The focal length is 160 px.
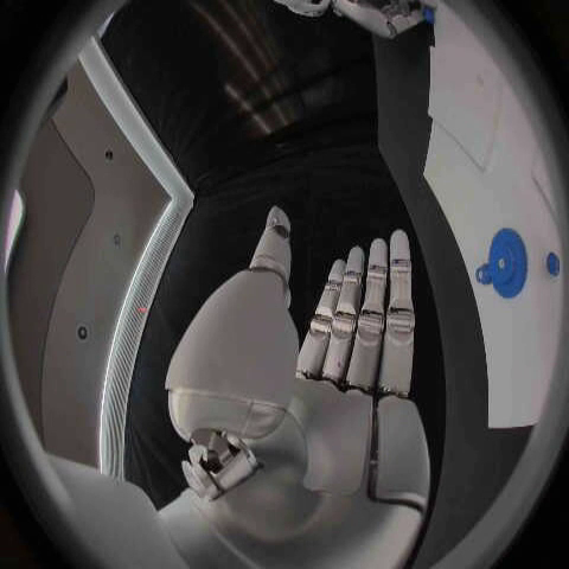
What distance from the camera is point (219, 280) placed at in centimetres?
94.8

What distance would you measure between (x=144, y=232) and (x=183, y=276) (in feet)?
1.980

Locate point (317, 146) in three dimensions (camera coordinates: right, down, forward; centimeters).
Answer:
(23.3, -84.4, 103.3)

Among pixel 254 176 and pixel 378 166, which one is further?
pixel 254 176

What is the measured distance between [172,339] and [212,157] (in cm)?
129.1

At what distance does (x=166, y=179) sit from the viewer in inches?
46.01

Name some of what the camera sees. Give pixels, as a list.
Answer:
- board (473, 155)

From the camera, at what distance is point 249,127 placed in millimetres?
1008

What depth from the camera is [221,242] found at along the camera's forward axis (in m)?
1.066

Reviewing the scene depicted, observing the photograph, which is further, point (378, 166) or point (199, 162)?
point (199, 162)

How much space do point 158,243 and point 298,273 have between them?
1369 mm

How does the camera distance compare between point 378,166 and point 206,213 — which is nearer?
point 378,166

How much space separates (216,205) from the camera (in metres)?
1.259

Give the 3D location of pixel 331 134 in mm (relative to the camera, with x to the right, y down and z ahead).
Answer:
(333, -894, 962)

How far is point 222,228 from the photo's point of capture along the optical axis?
3.665ft

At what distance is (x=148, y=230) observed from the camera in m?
1.151

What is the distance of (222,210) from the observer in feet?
3.934

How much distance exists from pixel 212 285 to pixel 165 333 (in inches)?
21.65
